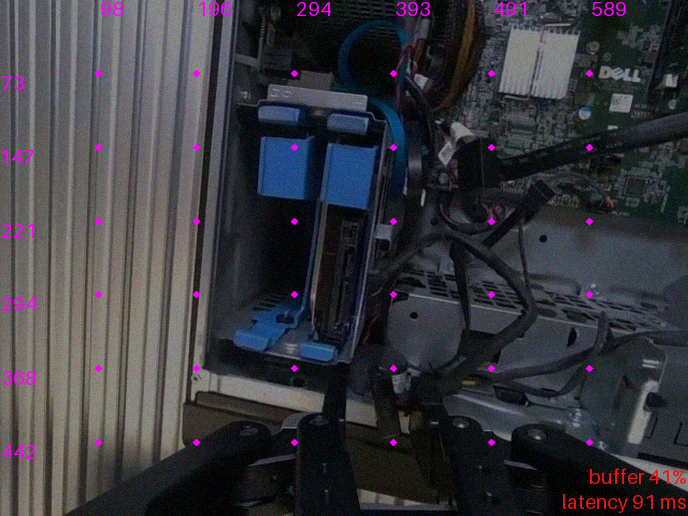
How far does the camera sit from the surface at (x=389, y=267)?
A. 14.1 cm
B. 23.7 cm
B. 23.7 cm
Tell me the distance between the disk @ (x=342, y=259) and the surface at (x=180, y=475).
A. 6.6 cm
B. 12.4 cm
B. 12.4 cm
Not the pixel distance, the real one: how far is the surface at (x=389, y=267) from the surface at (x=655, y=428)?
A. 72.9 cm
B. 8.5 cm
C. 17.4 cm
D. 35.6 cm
C. 17.4 cm
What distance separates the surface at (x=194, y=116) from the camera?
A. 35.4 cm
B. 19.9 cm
A. 35.4 cm
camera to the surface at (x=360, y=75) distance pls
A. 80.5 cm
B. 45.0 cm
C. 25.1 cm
C. 25.1 cm
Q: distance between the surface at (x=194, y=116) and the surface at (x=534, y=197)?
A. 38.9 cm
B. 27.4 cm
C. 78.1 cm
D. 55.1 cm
B. 27.4 cm
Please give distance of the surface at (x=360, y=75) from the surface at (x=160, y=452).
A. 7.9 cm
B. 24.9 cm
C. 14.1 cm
B. 24.9 cm
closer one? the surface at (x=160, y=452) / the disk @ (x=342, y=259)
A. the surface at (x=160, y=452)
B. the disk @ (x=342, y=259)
B. the disk @ (x=342, y=259)
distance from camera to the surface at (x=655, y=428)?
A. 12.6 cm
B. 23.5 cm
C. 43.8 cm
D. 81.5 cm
B. 23.5 cm
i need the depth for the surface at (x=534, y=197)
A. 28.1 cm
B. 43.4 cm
A. 28.1 cm
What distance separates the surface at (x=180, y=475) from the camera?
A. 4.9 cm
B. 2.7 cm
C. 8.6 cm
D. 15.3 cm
C. 8.6 cm
